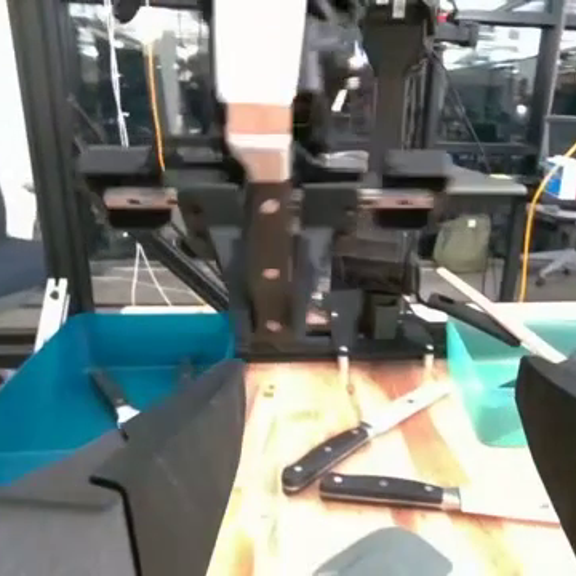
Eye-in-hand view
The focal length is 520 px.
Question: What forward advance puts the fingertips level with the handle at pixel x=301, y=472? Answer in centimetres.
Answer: About 25.5 centimetres.

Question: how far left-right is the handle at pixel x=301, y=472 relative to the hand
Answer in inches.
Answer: Left: 1.8 inches.

